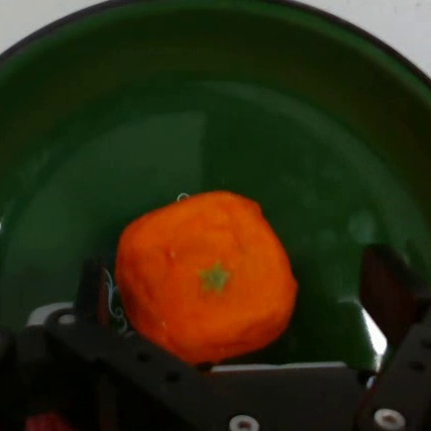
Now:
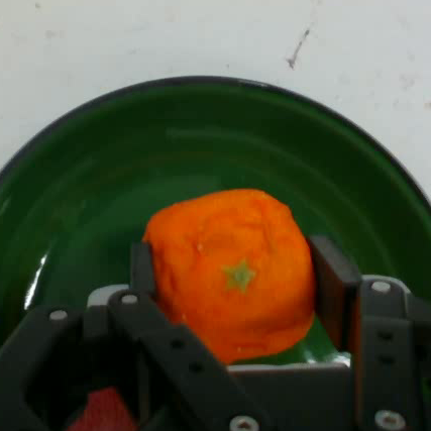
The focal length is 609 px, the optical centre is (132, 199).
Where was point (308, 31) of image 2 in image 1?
out of view
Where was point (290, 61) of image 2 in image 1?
out of view
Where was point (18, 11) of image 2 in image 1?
out of view
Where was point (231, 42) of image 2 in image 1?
out of view
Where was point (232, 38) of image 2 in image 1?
out of view
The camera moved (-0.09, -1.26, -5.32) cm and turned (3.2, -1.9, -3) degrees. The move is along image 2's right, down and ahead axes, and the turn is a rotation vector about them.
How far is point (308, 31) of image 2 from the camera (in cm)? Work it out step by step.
In image 1: out of view, so can't triangulate
Depth ≈ 31.5 cm
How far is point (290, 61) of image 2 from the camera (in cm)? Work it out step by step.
In image 1: out of view, so can't triangulate
Depth ≈ 31.2 cm
